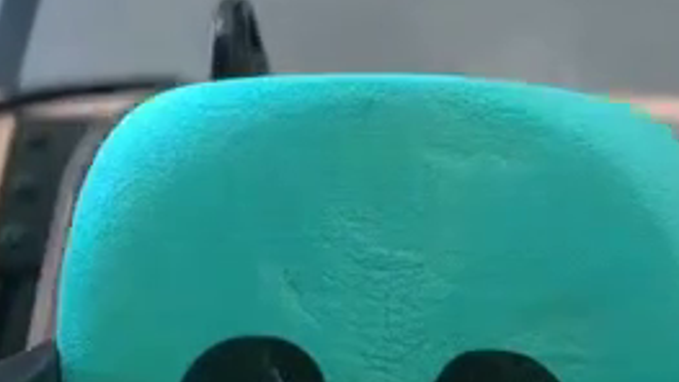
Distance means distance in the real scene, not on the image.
### What is the distance between the point at <455, 68> and the point at <388, 14>, measured point to point?
about 5.8 inches

### If I'm looking through this camera, how far away is the point at <231, 360>?
about 3.6 inches

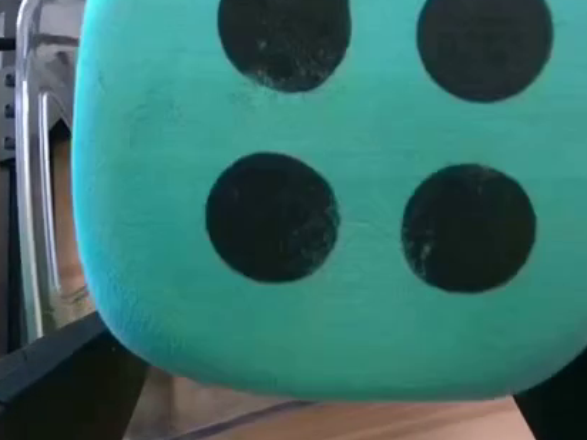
### What is the distance between the point at <165, 110> and the point at <584, 382>, measured point to point?
about 3.1 inches

### If I'm looking through this camera, how far away is the point at <165, 110>?
about 2.3 inches

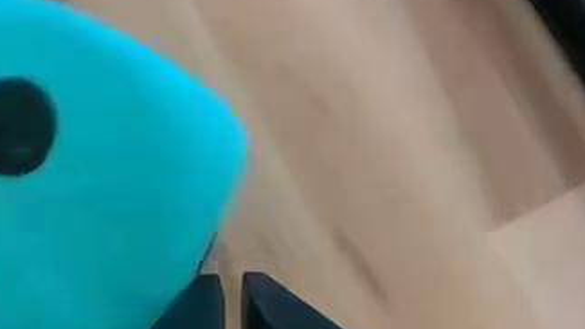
### What is the distance between the point at <533, 299> and the point at <470, 160>, measured point to point?
about 1.8 inches

### If I'm looking through this camera, how far away is the point at <470, 160>?
about 7.7 inches

